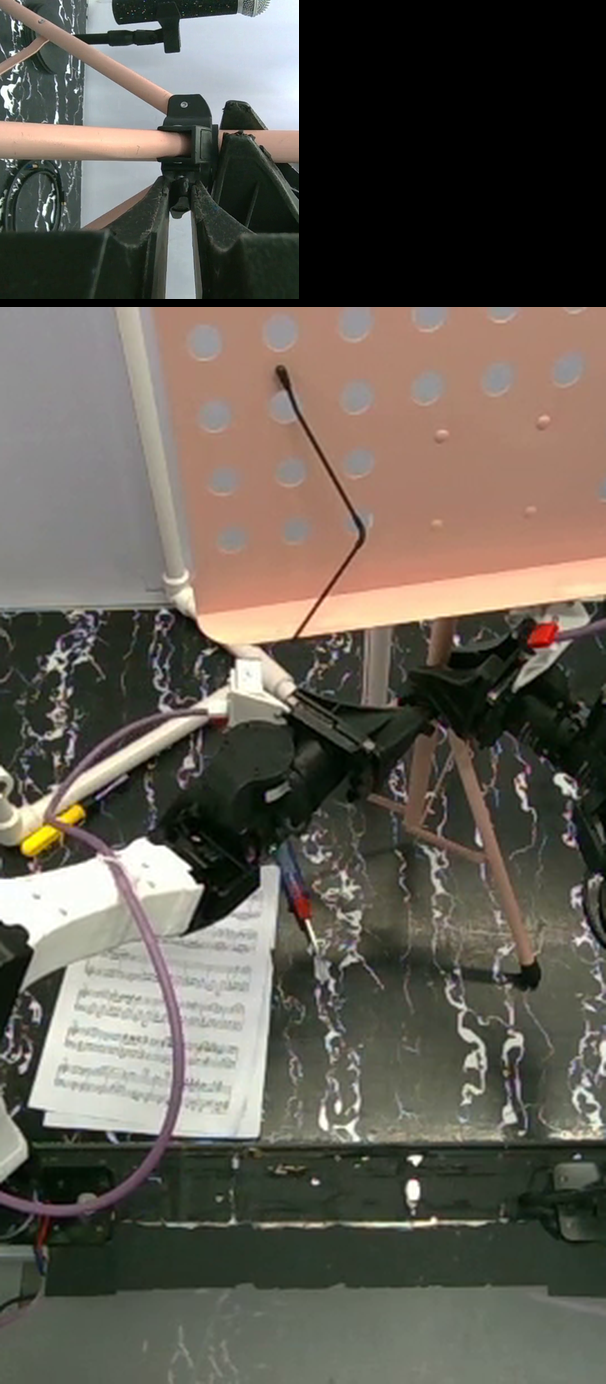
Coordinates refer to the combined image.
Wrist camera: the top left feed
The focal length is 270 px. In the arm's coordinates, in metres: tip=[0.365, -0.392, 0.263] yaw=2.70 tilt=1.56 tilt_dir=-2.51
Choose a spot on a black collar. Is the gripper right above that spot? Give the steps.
Black collar: pixel (188, 133)
Spot straight below the gripper: (179, 184)
Error right in the picture ≈ -0.021 m, after correcting for the viewing angle (in raw pixels, the point is right of the landing spot)
Error up in the picture ≈ 0.023 m
Picture right, in the arm's axes = (cos(yaw), sin(yaw)) = (cos(2.70), sin(2.70)) = (-0.904, 0.427)
Picture up, in the arm's axes = (-sin(yaw), cos(yaw)) = (-0.427, -0.904)
Move = error right × picture right + error up × picture up = -0.021 × (-0.904, 0.427) + 0.023 × (-0.427, -0.904) = (0.009, -0.030) m
Goal = tip + move = (0.365, -0.392) + (0.009, -0.030) = (0.374, -0.422) m
Length of the move = √(0.009² + (-0.030)²) = 0.031 m
Lined up (within 0.02 m)? 0.031 ≥ 0.02, so no
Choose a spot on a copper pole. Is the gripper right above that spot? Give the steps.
Copper pole: pixel (43, 139)
Spot straight below the gripper: (179, 184)
Error right in the picture ≈ -0.053 m
Error up in the picture ≈ 0.012 m
Picture right, in the arm's axes = (cos(yaw), sin(yaw)) = (cos(2.70), sin(2.70)) = (-0.904, 0.427)
Picture up, in the arm's axes = (-sin(yaw), cos(yaw)) = (-0.427, -0.904)
Move = error right × picture right + error up × picture up = -0.053 × (-0.904, 0.427) + 0.012 × (-0.427, -0.904) = (0.043, -0.033) m
Goal = tip + move = (0.365, -0.392) + (0.043, -0.033) = (0.408, -0.425) m
Length of the move = √(0.043² + (-0.033)²) = 0.054 m
Lined up (within 0.02 m)? 0.054 ≥ 0.02, so no
